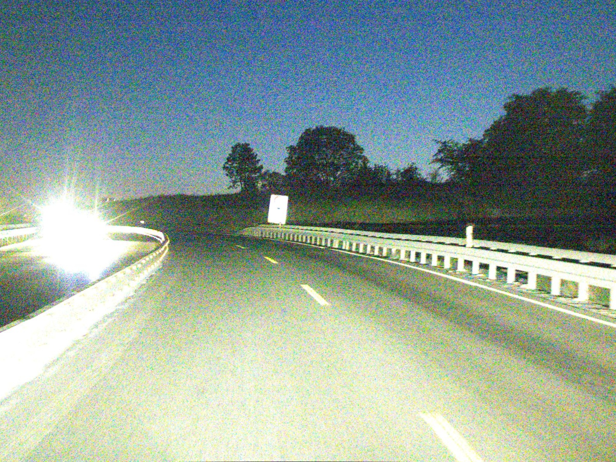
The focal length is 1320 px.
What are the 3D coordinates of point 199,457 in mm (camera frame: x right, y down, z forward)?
(-675, 1398, 8178)

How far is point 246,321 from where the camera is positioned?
18.3 meters

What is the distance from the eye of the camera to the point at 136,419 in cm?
970

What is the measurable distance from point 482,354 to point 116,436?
6689mm

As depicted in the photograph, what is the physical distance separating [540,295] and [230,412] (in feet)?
53.0

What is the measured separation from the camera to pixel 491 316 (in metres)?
20.1

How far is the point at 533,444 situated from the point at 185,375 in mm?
4275

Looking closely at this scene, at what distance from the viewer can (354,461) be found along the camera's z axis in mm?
8133

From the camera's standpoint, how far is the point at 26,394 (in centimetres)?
1091

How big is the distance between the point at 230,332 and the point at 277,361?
3352 millimetres

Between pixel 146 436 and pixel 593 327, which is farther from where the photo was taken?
pixel 593 327

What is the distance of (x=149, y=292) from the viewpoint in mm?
24937

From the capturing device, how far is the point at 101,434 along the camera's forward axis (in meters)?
9.07

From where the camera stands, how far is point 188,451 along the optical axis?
837cm

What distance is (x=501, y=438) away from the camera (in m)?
9.06

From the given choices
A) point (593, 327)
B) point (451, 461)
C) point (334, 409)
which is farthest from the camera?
point (593, 327)

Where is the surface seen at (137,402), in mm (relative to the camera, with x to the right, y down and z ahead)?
(-1359, 1359, 10488)

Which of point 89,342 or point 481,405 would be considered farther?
point 89,342

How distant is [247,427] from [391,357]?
5035mm

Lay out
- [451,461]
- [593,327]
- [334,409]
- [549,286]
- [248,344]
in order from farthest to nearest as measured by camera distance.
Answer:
[549,286] > [593,327] > [248,344] > [334,409] > [451,461]

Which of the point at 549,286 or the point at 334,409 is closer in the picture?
the point at 334,409

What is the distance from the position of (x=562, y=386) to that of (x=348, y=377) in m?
1.97

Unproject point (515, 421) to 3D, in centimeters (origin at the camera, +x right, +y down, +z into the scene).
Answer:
(155, 141, 987)
